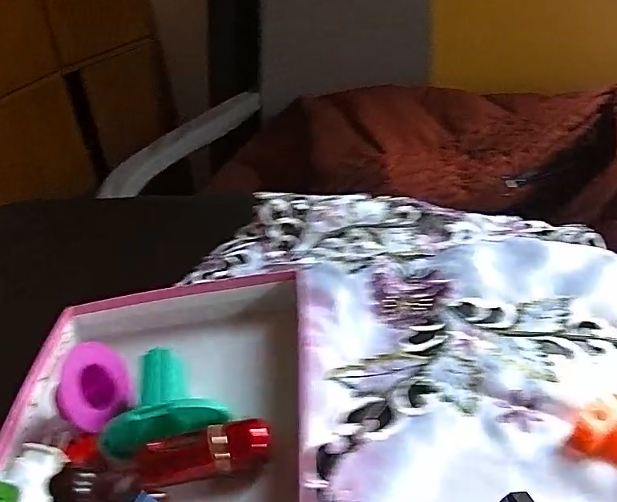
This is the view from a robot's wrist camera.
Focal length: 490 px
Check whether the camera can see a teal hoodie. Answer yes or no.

no

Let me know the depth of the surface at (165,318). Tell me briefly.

The scene depth at the surface at (165,318) is 13.9 in.

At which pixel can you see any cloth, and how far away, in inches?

(489,313), 12.7 in

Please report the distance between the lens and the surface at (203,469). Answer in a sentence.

Seen from the camera, the surface at (203,469) lies at a depth of 8.7 in.

